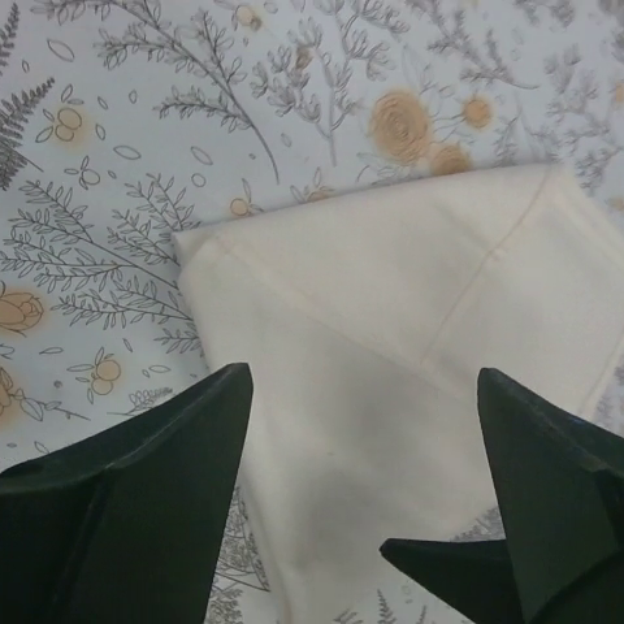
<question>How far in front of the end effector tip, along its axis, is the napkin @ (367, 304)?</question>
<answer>Along the gripper's pointing direction, the napkin @ (367, 304) lies ahead of the fingertips by 4.1 in.</answer>
